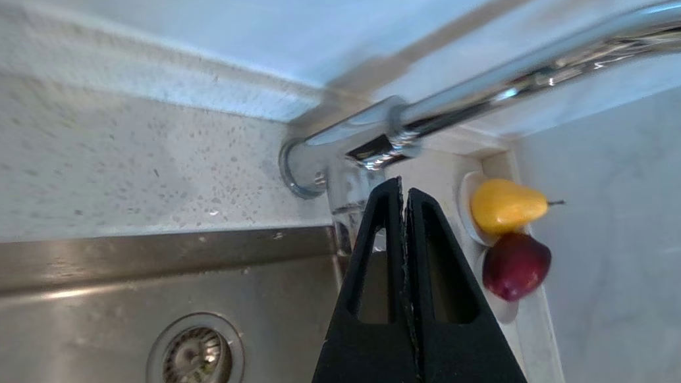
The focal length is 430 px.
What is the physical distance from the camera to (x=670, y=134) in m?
0.485

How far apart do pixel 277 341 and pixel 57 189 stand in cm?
37.9

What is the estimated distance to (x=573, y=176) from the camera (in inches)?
21.91

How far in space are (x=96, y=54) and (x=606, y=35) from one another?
27.9 cm

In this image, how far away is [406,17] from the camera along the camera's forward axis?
28.9 centimetres

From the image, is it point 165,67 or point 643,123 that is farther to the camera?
point 643,123

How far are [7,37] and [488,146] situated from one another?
0.514 meters

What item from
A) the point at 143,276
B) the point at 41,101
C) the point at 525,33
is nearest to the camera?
the point at 41,101

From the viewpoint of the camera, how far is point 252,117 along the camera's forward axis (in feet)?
1.172

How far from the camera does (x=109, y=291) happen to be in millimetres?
434

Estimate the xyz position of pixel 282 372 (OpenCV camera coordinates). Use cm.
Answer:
(-7.5, 23.8, 55.0)

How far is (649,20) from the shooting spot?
20.1 cm

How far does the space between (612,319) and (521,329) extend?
112mm

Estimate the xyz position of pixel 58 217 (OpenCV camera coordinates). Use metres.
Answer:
(-0.156, 0.015, 0.241)

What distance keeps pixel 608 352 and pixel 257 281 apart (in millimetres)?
459

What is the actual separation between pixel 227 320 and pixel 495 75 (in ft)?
1.369

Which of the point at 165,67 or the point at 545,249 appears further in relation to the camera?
the point at 545,249

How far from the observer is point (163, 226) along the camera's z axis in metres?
0.283

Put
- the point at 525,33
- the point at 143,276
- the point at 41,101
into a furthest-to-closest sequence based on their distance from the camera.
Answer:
the point at 143,276 → the point at 525,33 → the point at 41,101

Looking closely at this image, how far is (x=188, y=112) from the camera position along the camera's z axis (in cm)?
32.0

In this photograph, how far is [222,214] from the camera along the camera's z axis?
0.317m

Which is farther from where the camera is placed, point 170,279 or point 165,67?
point 170,279

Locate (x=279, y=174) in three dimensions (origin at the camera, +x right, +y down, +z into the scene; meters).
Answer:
(-0.051, -0.014, 0.366)
